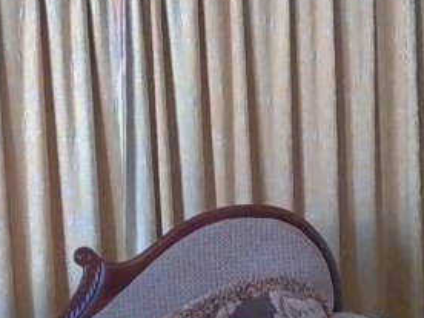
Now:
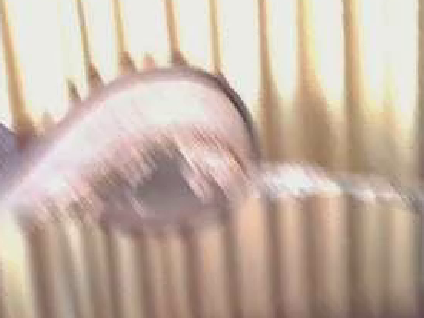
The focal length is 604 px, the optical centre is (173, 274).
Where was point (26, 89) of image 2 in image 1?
[114, 213]
